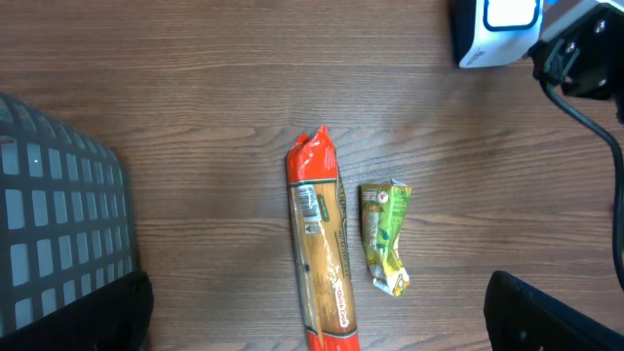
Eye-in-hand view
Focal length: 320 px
> 30 centimeters forward along the gripper axis — would that still leave it short of the white barcode scanner?
Yes
> Report the horizontal and vertical correction that brings the gripper in line with the white barcode scanner. [centimeters]
right: 23.0; up: 7.0
> distance gripper fingertips→the small green packet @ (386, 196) (centimeters)? Number only.
29.6
